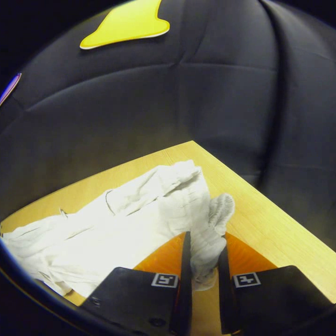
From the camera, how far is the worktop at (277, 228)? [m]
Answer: approximately 0.131 m
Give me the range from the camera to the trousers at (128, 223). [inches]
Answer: approximately 6.9 in
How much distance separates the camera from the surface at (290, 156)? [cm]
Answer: approximately 30.4 cm
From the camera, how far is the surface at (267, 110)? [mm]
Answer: approximately 328 mm
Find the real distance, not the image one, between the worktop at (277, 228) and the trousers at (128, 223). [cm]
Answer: approximately 18.8 cm
